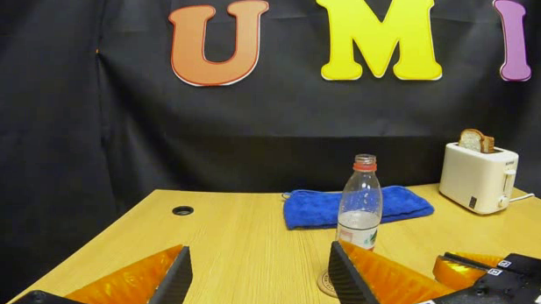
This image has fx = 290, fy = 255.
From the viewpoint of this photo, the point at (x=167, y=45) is 714mm away.
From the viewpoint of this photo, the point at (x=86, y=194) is 693mm away.
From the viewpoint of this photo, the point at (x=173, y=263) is 124mm away.
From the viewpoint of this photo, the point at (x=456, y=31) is 587mm away.
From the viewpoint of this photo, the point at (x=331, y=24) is 648mm away.
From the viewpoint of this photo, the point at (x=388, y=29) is 625mm away.
